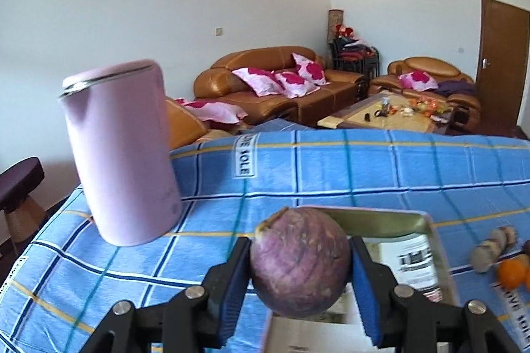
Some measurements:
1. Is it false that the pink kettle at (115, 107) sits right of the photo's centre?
yes
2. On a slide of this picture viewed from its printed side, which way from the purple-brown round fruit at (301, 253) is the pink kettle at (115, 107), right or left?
left
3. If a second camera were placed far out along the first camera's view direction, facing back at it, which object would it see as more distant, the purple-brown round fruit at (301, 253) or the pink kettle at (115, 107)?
the purple-brown round fruit
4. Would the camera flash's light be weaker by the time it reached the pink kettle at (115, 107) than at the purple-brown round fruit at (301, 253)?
yes
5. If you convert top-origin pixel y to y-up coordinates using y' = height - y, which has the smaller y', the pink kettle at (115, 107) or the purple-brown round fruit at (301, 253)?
the purple-brown round fruit
